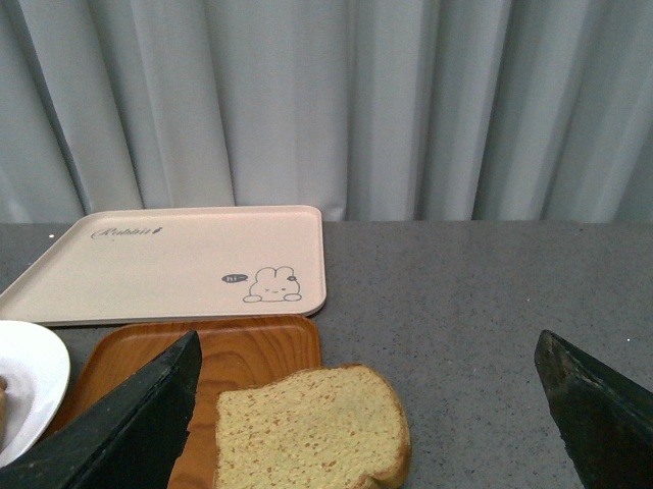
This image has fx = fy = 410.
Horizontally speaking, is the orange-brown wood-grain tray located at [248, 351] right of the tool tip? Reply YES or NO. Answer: NO.
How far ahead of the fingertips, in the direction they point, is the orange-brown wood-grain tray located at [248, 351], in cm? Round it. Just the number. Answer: 22
